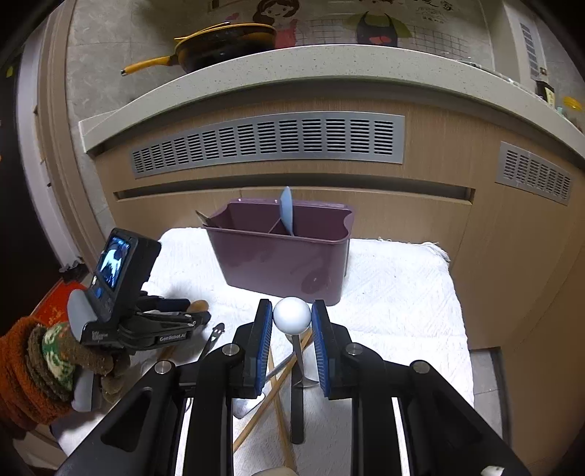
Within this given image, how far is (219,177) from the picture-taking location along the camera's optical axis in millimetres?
417

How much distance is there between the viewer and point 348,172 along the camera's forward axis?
1.140ft

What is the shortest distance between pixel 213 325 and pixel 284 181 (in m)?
0.267

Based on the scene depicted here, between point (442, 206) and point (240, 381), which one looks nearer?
point (240, 381)

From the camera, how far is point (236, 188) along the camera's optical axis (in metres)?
0.424

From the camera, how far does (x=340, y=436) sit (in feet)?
0.501

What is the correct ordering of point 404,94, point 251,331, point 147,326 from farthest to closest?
1. point 404,94
2. point 147,326
3. point 251,331

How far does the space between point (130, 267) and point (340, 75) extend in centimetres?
34.1

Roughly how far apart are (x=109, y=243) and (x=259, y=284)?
205 millimetres

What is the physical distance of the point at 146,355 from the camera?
23.1 centimetres

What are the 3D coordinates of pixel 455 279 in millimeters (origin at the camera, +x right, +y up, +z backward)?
(365, -68, -402)

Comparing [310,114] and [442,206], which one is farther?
[442,206]

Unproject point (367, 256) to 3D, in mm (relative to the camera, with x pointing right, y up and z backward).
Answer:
(127, -13, -363)

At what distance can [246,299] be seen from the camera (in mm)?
312

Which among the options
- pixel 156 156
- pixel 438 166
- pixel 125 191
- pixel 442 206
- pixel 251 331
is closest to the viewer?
pixel 251 331

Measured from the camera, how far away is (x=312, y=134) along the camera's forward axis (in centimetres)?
32.4

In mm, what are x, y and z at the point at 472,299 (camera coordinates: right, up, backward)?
(452, -126, -416)

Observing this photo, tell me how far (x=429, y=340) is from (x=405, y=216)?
0.738ft

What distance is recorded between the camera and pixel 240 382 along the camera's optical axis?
0.205 feet

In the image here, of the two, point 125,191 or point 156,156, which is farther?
point 125,191

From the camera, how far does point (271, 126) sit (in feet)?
1.082

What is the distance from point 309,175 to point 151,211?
425 millimetres

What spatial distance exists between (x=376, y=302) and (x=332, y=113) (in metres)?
0.285
